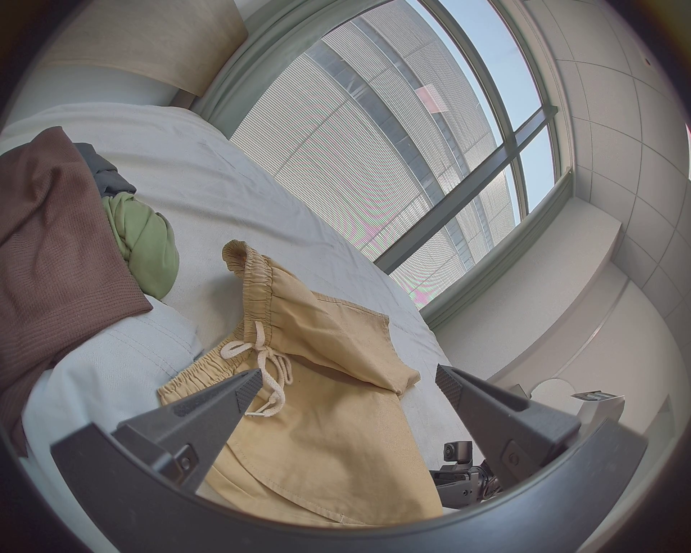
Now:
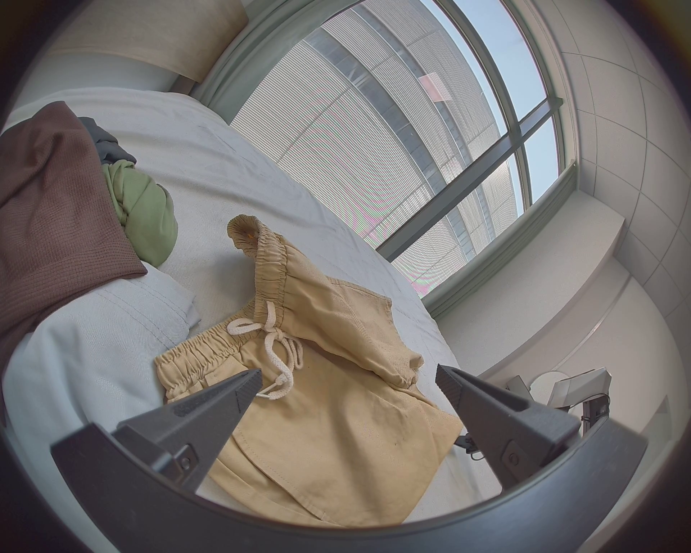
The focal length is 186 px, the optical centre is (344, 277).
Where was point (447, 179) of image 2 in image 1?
[445, 189]
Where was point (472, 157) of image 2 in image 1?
[469, 166]
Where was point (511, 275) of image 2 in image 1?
[510, 283]
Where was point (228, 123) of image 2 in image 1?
[228, 138]
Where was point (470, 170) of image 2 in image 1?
[468, 181]
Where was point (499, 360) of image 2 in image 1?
[499, 368]
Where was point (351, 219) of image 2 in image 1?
[350, 231]
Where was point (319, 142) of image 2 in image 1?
[318, 155]
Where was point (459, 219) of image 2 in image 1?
[456, 228]
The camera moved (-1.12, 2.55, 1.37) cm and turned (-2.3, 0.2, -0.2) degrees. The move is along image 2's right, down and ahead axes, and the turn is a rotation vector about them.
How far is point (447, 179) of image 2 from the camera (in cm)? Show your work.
In image 1: (445, 189)
Lens distortion: too large to triangulate
Depth by eye ≈ 118.7 cm
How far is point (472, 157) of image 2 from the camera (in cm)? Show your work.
In image 1: (469, 166)
Lens distortion: too large to triangulate
Depth by eye ≈ 107.8 cm
